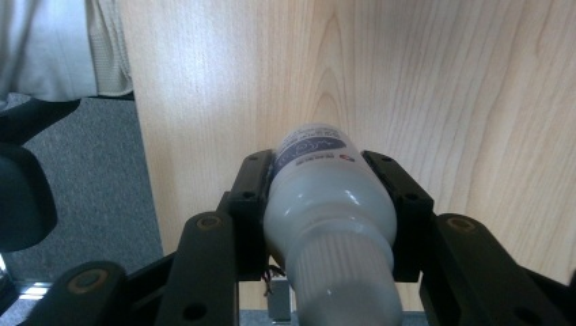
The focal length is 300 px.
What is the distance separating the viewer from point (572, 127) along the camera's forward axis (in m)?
0.202

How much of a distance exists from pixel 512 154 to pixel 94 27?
31.2 centimetres

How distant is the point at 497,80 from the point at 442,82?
1.43 inches

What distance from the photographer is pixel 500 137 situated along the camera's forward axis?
0.672 ft

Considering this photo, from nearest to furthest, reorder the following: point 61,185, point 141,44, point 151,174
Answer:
point 141,44 → point 151,174 → point 61,185

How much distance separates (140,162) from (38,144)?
0.280 m

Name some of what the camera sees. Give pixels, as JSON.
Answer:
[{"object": "white bottle", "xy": [329, 224]}]

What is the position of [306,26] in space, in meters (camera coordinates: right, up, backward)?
(0.011, 0.081, -0.176)

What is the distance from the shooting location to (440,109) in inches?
7.74

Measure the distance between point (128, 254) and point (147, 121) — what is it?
93.9 cm

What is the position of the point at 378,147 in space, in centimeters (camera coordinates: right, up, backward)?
(6.4, 1.1, -20.8)

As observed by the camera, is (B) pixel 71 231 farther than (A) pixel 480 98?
Yes

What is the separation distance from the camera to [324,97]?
0.634 feet

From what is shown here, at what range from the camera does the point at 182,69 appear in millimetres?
186

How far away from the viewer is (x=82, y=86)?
0.259m

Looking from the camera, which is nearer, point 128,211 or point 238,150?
point 238,150

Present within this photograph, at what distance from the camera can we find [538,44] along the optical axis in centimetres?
18.0

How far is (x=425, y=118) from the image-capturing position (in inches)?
7.84
